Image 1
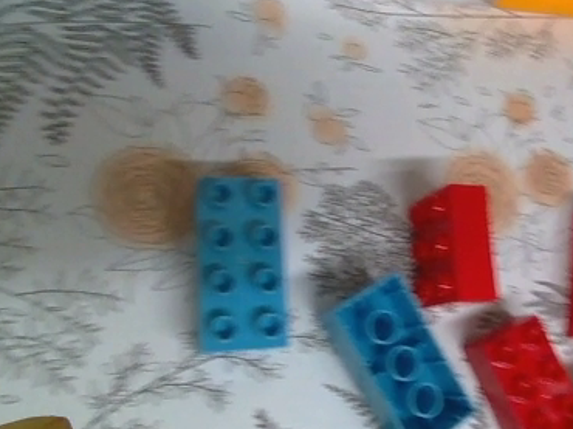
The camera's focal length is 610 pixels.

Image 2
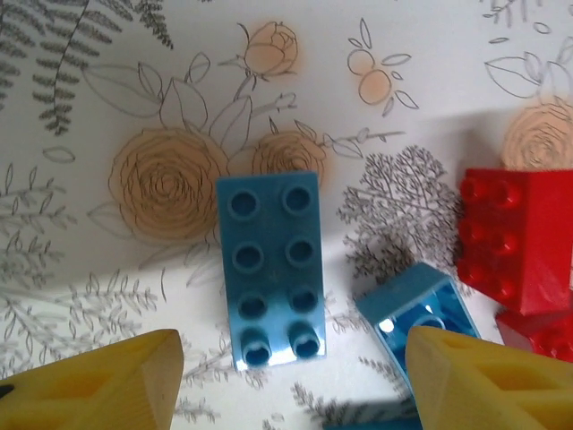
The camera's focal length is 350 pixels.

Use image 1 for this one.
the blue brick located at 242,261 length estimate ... 63 mm
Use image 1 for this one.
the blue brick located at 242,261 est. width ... 31 mm
